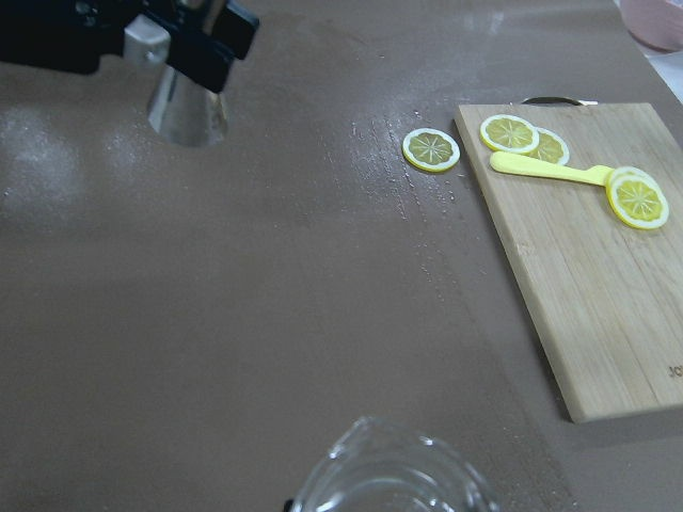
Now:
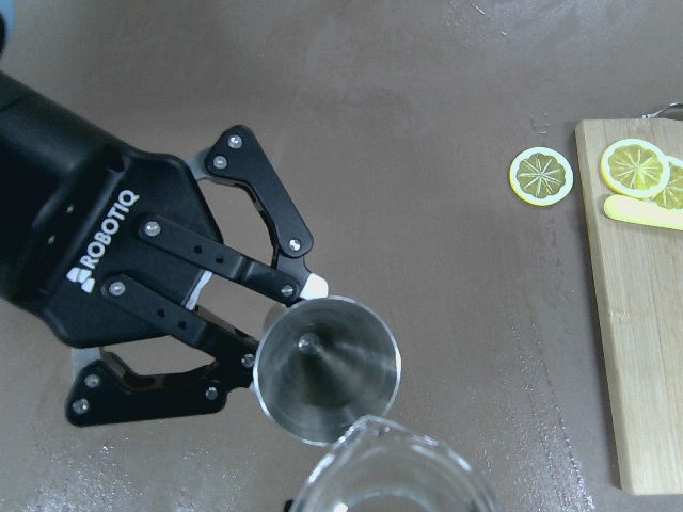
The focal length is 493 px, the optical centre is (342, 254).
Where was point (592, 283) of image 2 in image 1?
[495, 231]
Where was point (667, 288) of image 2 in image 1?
[562, 224]
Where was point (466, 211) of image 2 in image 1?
[367, 177]
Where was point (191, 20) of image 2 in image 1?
hidden
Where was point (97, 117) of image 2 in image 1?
out of view
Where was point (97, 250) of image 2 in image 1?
out of view
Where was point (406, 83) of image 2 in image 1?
[300, 85]
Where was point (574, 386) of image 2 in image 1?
[499, 322]
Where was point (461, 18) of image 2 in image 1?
[344, 45]
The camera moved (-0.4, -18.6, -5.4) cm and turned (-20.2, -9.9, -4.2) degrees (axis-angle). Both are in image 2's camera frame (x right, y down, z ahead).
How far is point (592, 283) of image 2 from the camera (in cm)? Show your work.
In image 1: (495, 231)
Lens distortion: small
Corrected for the turn = (495, 231) rotated by (20.2, 9.9, 4.2) degrees = (622, 54)
Shift in y = 54 - 283 = -229 px
Pixels from centre = 54 - 254 = -200 px
Depth = (focal length · move down - pixels from centre · move ahead) / shift = (493 · (-18.6) - (-200) · (-5.4)) / (-229) = (-9169.8 - 1080) / (-229) = -10249.8 / (-229) = 44.8 cm
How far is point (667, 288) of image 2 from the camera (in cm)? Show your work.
In image 1: (562, 224)
Lens distortion: small
Corrected for the turn = (562, 224) rotated by (20.2, 9.9, 4.2) degrees = (710, 48)
Shift in y = 48 - 288 = -240 px
Pixels from centre = 48 - 254 = -206 px
Depth = (focal length · move down - pixels from centre · move ahead) / shift = (493 · (-18.6) - (-206) · (-5.4)) / (-240) = (-9169.8 - 1112.4) / (-240) = -10282.2 / (-240) = 42.8 cm
